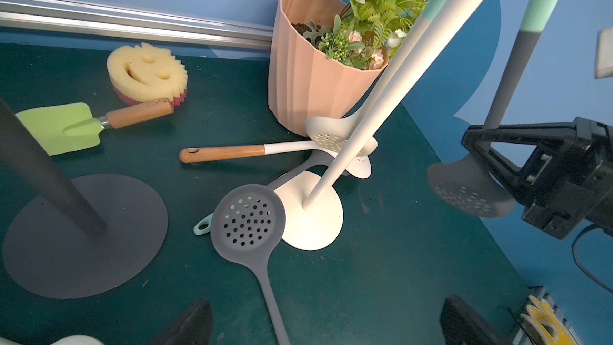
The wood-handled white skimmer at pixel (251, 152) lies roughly 30.6 cm from the fingertips.
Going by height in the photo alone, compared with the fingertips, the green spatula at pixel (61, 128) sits higher.
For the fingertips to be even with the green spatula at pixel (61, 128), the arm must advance 22.3 cm.
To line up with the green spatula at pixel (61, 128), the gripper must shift left.
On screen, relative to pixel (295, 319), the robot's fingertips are higher.
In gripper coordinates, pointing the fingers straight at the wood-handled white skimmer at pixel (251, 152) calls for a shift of 12.0 cm to the left and 5.6 cm down.
